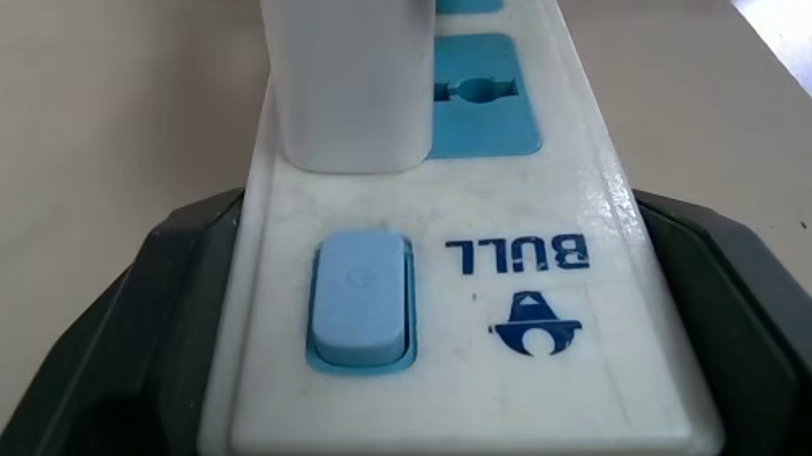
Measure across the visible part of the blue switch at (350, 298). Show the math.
Physical size ~ 1.1 cm
Edge pixels: (313, 297), (410, 302)
Size in the image = sqrt((410 - 313)**2 + (302 - 297)**2) = 97 px
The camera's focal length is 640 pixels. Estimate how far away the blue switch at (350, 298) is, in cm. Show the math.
Depth = focal length * physical size / size in the image = 640 * 1.1 / 97 = 7.3 cm
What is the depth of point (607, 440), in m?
0.064
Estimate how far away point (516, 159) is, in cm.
9.5
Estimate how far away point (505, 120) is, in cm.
10.2
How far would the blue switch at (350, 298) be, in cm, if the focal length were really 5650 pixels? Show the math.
Depth = focal length * physical size / size in the image = 5650 * 1.1 / 97 = 64.1 cm
